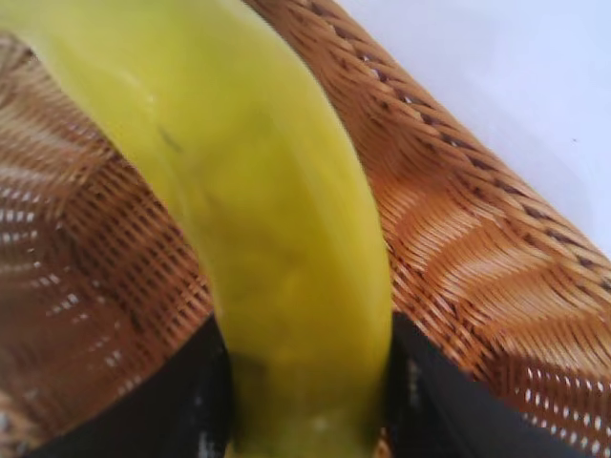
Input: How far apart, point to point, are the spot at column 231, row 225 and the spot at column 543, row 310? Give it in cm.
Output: 14.9
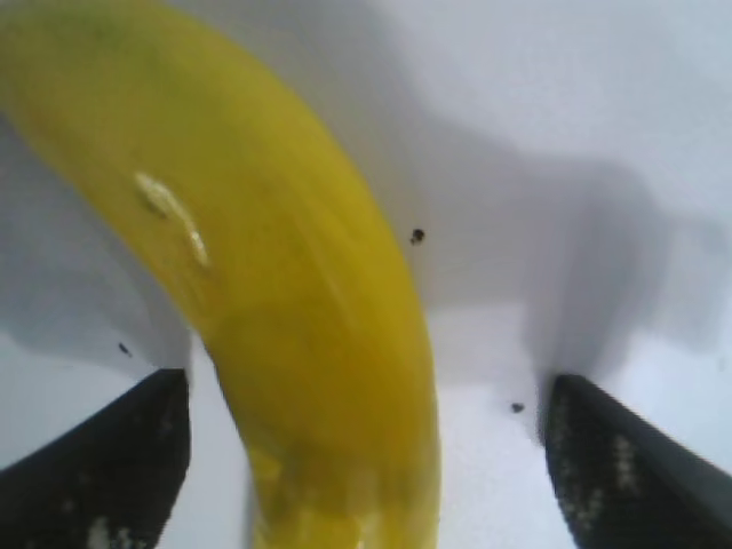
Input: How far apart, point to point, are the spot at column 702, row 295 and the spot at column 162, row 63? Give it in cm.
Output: 10.7
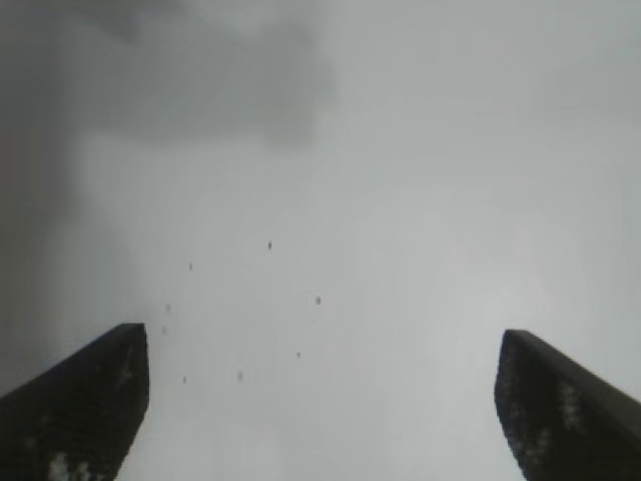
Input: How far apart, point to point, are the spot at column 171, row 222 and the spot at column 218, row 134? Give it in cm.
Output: 5.7
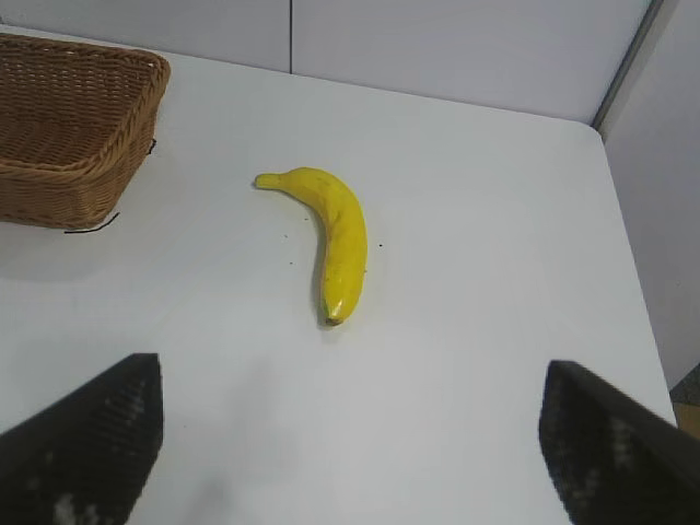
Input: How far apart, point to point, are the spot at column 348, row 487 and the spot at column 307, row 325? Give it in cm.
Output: 12.6
